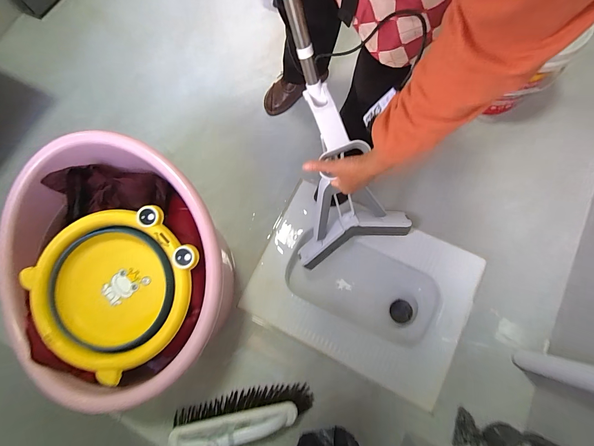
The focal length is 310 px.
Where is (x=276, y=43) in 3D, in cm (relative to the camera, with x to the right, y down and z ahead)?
(-7.4, -65.9, 112.8)

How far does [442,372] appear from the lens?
0.84 metres

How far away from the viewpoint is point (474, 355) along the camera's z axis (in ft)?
2.76

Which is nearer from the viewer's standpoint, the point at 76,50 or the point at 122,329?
the point at 122,329

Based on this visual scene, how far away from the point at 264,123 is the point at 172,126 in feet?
1.11

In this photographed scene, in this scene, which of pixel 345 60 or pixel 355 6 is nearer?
pixel 355 6

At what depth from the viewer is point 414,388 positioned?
83.2 centimetres

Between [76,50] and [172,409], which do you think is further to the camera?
[76,50]

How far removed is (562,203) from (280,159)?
89.5cm

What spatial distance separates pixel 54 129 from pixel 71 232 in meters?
0.74

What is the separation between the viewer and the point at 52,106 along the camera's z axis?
111.3cm

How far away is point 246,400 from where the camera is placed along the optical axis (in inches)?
32.82

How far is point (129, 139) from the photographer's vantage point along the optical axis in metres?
0.63

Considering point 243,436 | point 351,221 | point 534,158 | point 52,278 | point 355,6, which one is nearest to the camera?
point 355,6

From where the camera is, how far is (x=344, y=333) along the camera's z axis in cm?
90.0

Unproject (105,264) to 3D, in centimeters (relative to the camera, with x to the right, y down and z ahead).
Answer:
(-38.7, 8.3, 61.8)

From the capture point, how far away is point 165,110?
3.690ft

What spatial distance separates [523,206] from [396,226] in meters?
0.46

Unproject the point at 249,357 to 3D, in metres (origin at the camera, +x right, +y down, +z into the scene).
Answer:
(-0.137, 0.389, 0.890)

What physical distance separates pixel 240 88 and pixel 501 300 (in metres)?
1.10

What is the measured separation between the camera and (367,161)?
1.474 ft

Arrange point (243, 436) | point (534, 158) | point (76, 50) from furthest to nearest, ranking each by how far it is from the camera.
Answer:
point (76, 50), point (534, 158), point (243, 436)

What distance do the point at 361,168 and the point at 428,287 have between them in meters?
0.65
